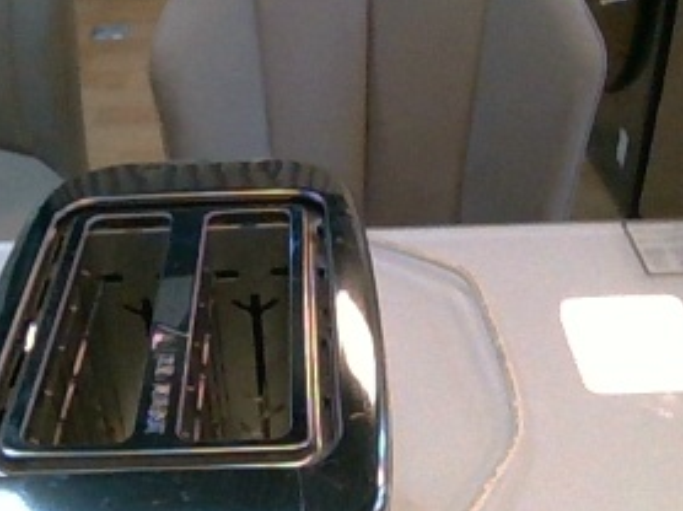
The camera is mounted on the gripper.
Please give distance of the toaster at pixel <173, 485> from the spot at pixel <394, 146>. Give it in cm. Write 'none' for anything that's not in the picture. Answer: Around 90.3 cm
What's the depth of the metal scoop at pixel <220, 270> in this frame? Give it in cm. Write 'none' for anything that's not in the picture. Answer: none
